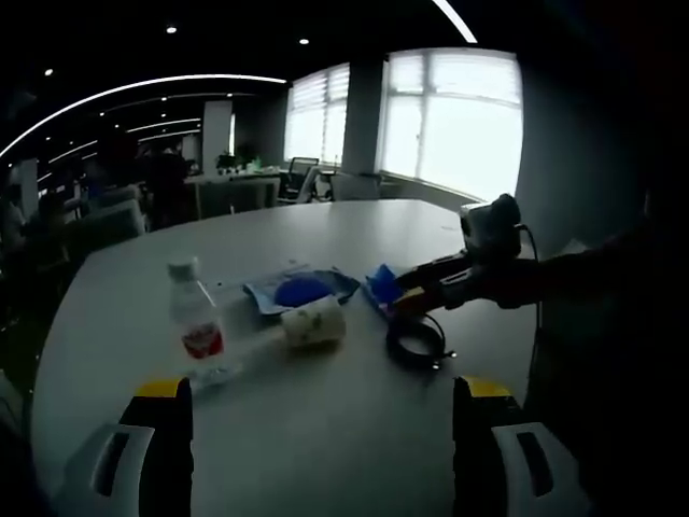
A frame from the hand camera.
[INFO] deeper object, pixel <455, 197> vs the counter seen at <323, 442>: pixel <455, 197>
[INFO] pixel <242, 294> depth estimate: 0.45 m
[INFO] range pixel <494, 137> to the counter seen at <323, 442>: 2.45 m
[INFO] pixel <227, 116> depth (from camera): 4.18 m
[INFO] pixel <494, 137> z-depth: 1.44 m
[INFO] closer to camera (pixel <305, 223> vs pixel <490, 195>): pixel <305, 223>
[INFO] pixel <247, 137> distance to camera: 4.87 m
